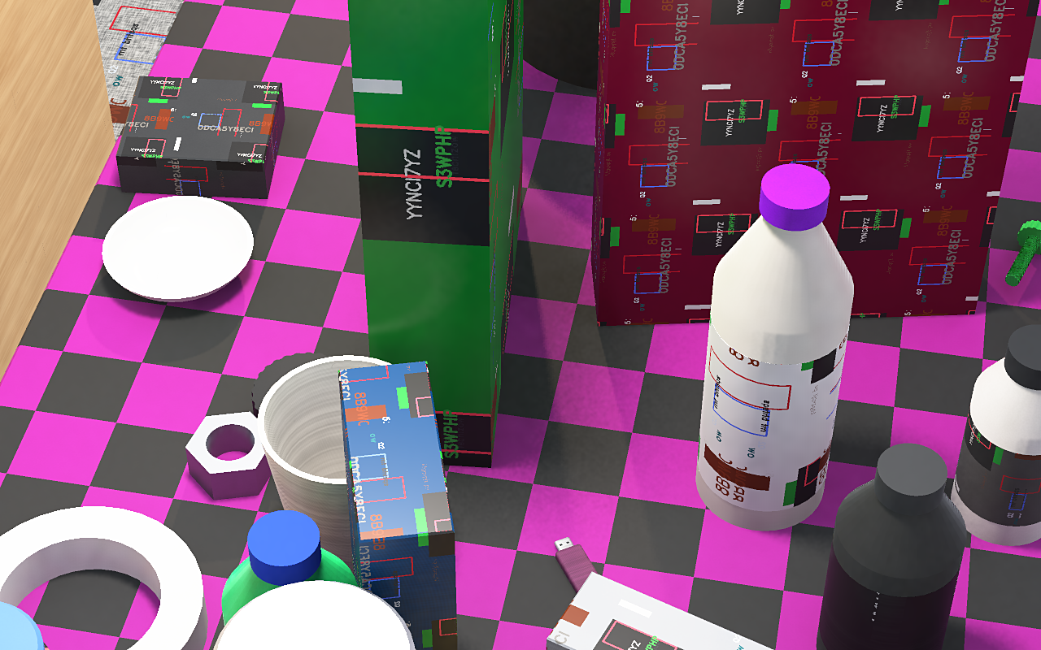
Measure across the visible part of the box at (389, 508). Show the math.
Actual span ≈ 4.0 cm
Edges: (349, 512), (450, 504)
Apparent span = √((450 − 349)² + (512 − 504)²) = 101 px
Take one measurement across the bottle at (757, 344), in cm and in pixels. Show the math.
Actual span ≈ 6.3 cm
Edges: (707, 340), (844, 353)
Apparent span = √((844 − 707)² + (353 − 340)²) = 138 px
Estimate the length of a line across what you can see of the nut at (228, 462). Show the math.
Actual span ≈ 4.3 cm
Edges: (223, 414), (232, 497)
Apparent span = √((232 − 223)² + (497 − 414)²) = 83 px
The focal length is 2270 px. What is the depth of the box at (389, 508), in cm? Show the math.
Distance = focal length × actual span ÷ apparent span = 2270 × 4.0 ÷ 101 = 89.9 cm
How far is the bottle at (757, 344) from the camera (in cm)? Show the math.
Distance = focal length × actual span ÷ apparent span = 2270 × 6.3 ÷ 138 = 103.6 cm
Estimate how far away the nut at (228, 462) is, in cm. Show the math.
Distance = focal length × actual span ÷ apparent span = 2270 × 4.3 ÷ 83 = 117.6 cm
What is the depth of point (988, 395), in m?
1.06
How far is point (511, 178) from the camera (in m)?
1.17
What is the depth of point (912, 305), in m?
1.21
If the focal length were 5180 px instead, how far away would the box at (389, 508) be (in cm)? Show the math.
Distance = focal length × actual span ÷ apparent span = 5180 × 4.0 ÷ 101 = 205.1 cm
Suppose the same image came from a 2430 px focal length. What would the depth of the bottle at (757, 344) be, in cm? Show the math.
Distance = focal length × actual span ÷ apparent span = 2430 × 6.3 ÷ 138 = 110.9 cm
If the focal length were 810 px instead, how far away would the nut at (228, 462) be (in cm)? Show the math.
Distance = focal length × actual span ÷ apparent span = 810 × 4.3 ÷ 83 = 42.0 cm
